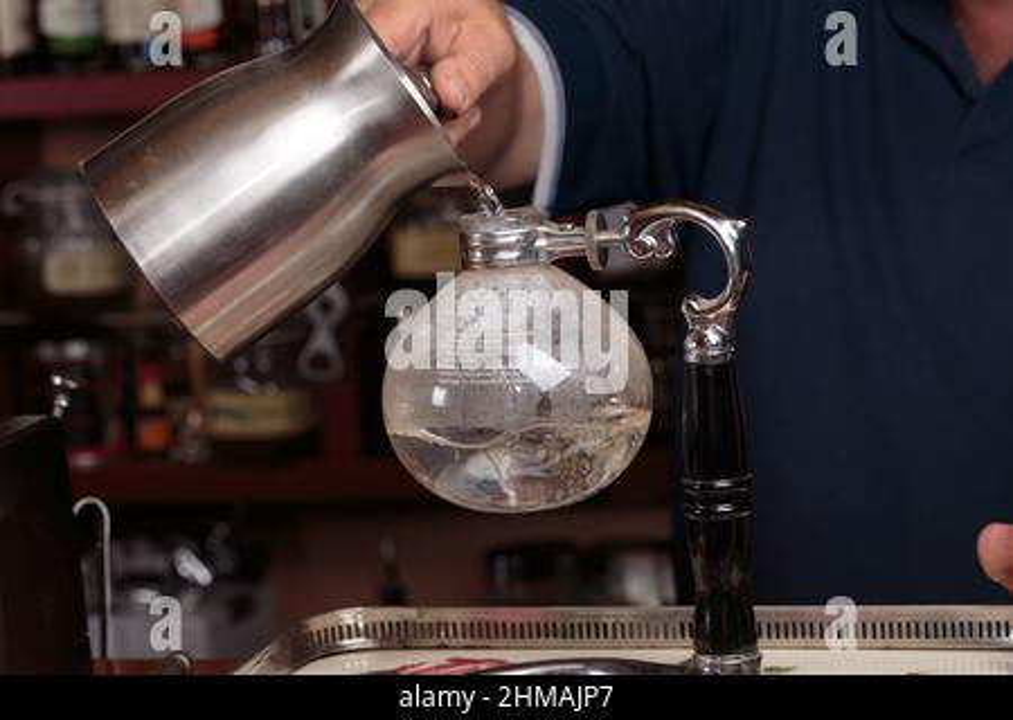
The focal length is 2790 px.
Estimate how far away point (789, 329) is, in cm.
141.5
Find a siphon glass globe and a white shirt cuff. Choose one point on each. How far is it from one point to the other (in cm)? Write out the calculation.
Siphon glass globe: pixel (516, 390), depth ≈ 104.3 cm
White shirt cuff: pixel (550, 106), depth ≈ 134.1 cm
Gap across the image ≈ 13.4 cm
Depth gap = 134.1 − 104.3 = 29.8 cm
Distance = √(gap across the image² + depth gap²) = √(13.4² + 29.8²) = 32.7 cm
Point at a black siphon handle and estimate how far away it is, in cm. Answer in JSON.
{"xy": [719, 516], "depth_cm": 106.9}
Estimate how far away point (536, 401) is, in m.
1.043
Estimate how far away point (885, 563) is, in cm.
141.0
